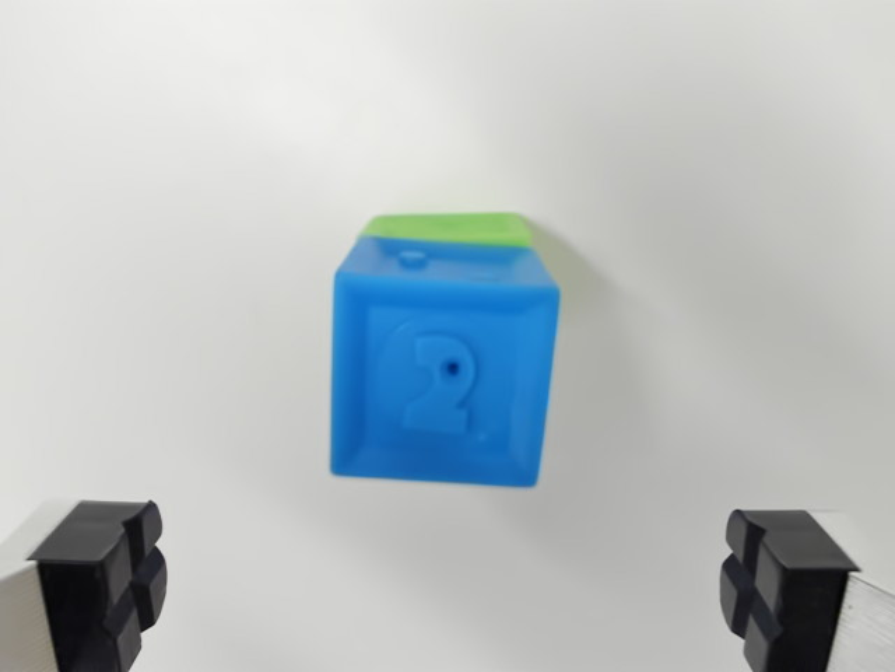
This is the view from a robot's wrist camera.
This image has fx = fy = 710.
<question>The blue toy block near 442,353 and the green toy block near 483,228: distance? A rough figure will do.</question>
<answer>8 centimeters</answer>
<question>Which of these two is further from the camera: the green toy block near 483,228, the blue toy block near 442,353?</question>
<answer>the green toy block</answer>
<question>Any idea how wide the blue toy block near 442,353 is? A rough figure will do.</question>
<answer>5 centimeters</answer>
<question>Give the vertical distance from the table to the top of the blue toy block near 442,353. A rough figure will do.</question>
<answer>11 centimeters</answer>
